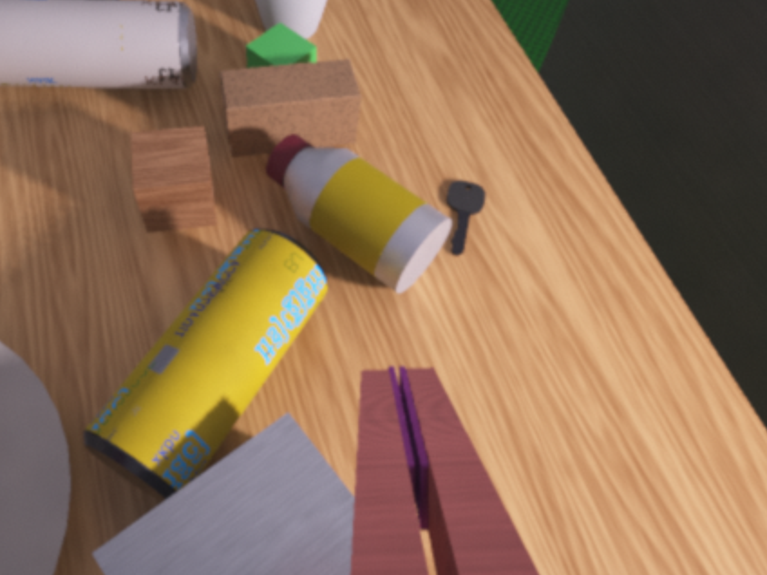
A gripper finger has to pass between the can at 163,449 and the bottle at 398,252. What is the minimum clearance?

About 2 cm

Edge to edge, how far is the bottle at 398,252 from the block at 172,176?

About 3 cm

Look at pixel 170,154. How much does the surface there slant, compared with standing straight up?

About 90°

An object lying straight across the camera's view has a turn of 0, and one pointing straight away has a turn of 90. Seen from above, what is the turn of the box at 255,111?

About 14°

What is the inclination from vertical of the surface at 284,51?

About 90°

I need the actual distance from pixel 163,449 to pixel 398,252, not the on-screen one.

About 15 cm

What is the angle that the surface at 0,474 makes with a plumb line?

About 68°

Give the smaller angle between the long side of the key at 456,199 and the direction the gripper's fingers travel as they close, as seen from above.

About 75°

